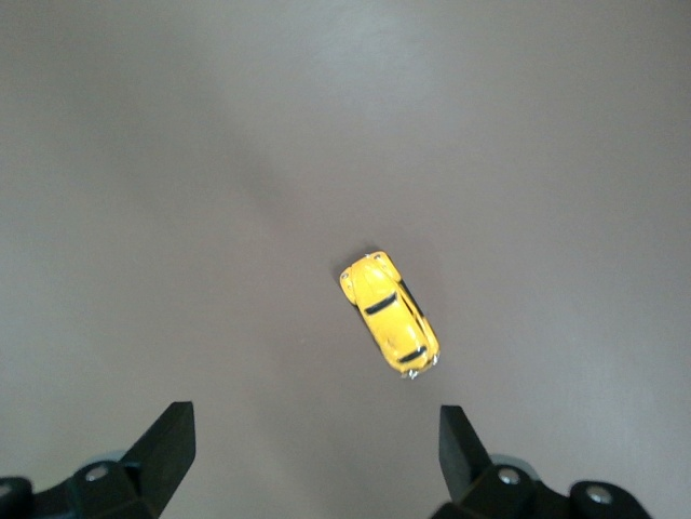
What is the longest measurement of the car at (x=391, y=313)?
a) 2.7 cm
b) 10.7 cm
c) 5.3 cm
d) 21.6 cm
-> b)
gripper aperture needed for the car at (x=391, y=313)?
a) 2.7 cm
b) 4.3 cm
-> b)
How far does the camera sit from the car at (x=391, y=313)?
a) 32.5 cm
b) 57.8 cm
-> a)
